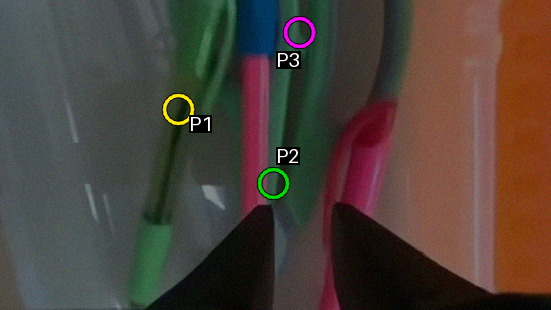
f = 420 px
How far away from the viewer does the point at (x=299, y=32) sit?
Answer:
about 4.9 inches
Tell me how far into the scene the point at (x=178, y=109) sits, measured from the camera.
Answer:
about 4.8 inches
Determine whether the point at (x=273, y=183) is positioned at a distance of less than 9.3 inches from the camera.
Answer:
yep
